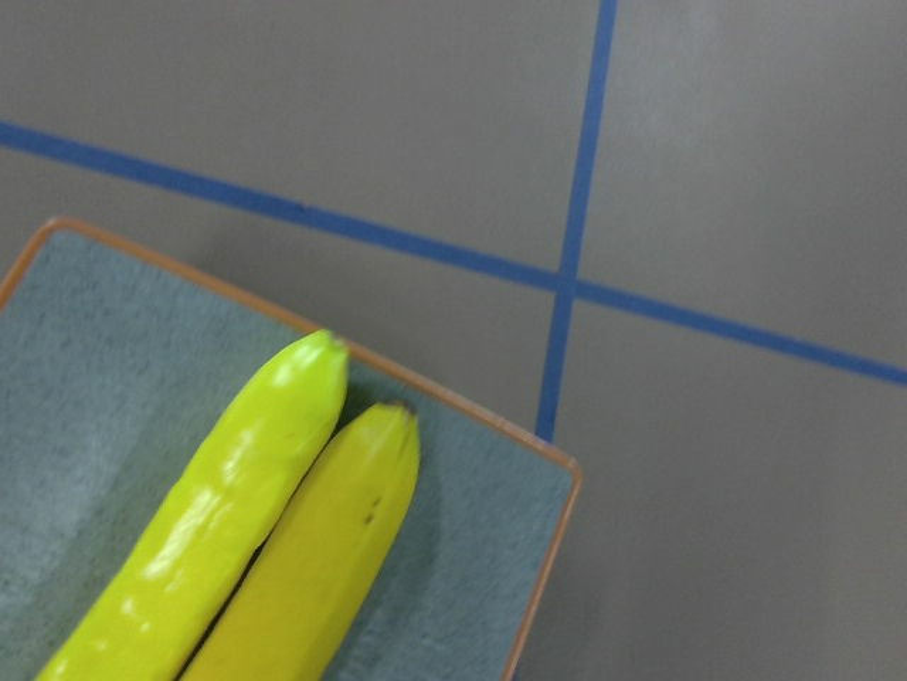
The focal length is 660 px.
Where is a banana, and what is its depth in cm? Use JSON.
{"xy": [285, 623], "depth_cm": 20.2}
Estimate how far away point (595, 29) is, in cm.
35.7
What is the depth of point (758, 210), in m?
0.38
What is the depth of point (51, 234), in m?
0.21
